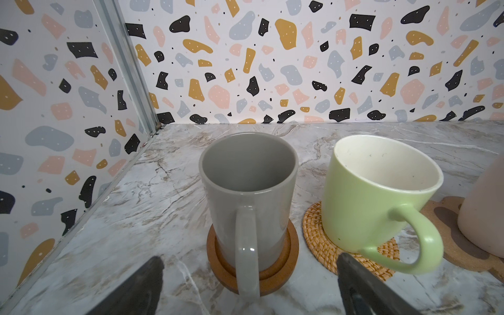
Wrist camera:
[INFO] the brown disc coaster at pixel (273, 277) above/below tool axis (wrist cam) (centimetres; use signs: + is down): +9.0
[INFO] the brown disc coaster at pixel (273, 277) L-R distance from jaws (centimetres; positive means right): +2.8
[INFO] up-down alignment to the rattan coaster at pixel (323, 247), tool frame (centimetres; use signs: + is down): +8.7
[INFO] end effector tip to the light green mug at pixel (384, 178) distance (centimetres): 18.8
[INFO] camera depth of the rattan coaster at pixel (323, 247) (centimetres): 21.0
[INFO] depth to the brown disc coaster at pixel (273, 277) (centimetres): 18.3
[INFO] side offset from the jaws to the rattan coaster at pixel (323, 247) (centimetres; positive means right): +9.0
